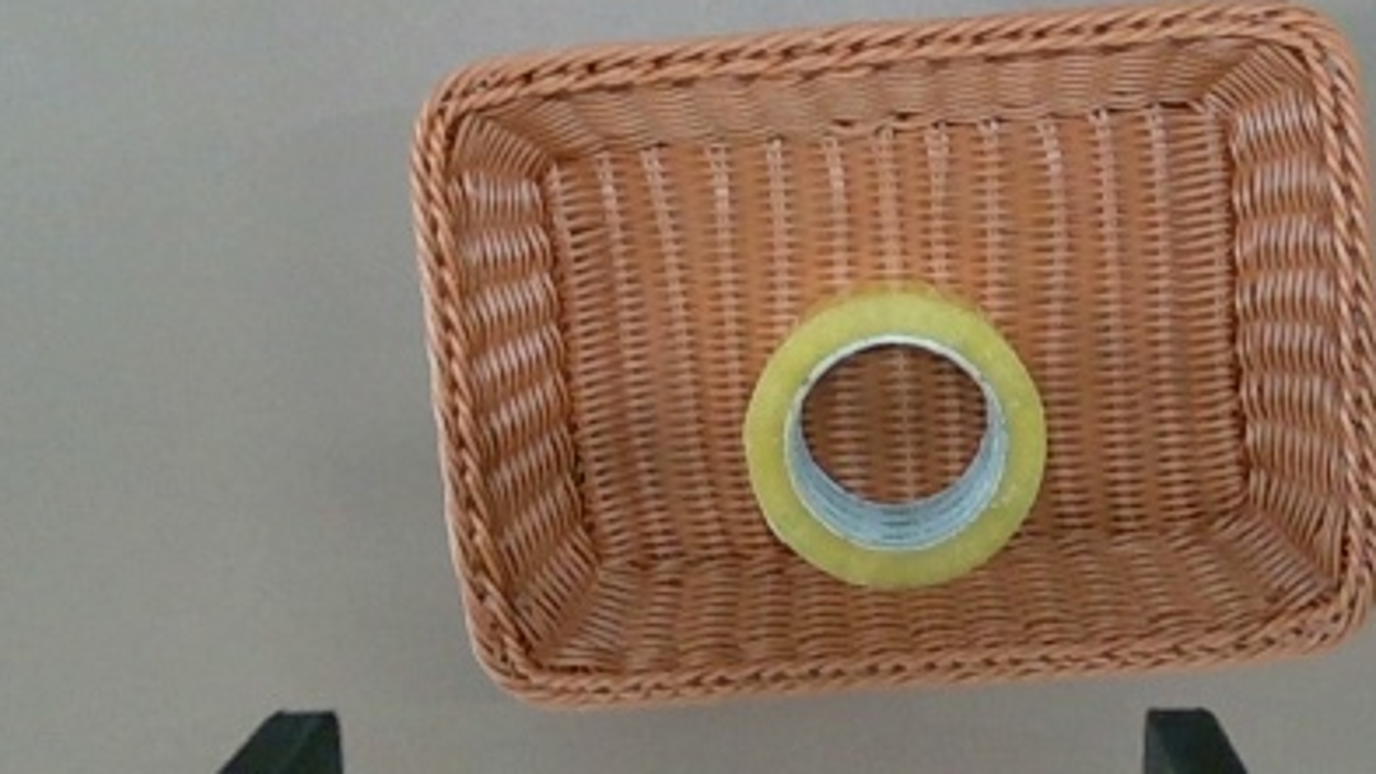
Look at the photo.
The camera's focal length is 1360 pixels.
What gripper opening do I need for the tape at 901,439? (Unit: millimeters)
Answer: 113 millimeters.
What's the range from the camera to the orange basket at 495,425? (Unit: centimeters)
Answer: 49.8 centimeters.
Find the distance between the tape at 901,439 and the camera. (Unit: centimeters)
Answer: 55.0 centimeters.
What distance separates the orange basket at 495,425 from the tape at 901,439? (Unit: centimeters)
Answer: 16.1 centimeters.
